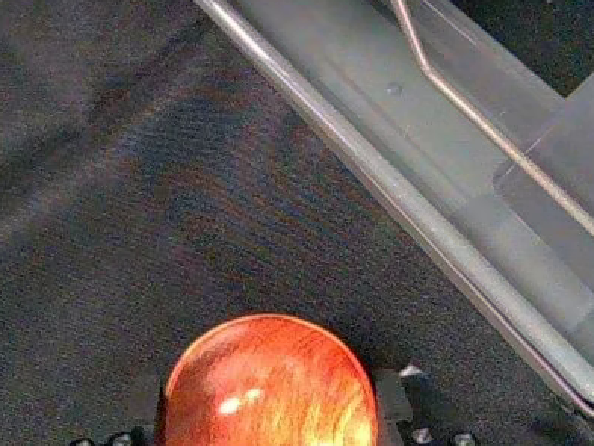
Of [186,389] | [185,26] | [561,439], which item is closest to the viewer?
[186,389]

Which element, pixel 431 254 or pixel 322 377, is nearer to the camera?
pixel 322 377

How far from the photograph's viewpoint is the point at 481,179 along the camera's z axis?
0.206m

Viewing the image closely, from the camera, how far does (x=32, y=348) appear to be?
18.6cm

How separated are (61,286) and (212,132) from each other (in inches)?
2.92

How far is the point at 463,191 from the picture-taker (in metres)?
0.205

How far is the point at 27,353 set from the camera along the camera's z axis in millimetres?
185

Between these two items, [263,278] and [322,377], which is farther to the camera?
[263,278]

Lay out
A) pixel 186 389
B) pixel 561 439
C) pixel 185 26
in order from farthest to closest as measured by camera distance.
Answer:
pixel 185 26 → pixel 561 439 → pixel 186 389

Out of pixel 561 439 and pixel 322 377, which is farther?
pixel 561 439

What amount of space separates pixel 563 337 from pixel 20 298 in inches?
6.70

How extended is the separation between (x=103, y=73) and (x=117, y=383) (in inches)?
4.33

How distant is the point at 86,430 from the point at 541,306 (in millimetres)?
146

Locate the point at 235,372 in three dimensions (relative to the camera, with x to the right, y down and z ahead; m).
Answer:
(-0.018, 0.043, 0.176)

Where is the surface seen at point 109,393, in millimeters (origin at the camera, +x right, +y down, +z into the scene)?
(-59, 53, 185)

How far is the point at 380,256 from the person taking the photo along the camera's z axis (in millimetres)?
205

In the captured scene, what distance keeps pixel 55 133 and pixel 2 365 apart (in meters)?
0.080

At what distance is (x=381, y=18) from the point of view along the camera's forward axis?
0.717ft

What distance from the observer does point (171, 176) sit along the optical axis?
20.4 centimetres

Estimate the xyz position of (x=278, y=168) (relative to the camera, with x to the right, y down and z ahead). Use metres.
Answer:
(-0.007, -0.019, 0.210)

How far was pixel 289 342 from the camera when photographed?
0.177m

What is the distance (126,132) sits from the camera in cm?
20.6

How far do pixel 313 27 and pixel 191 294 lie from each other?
105 millimetres
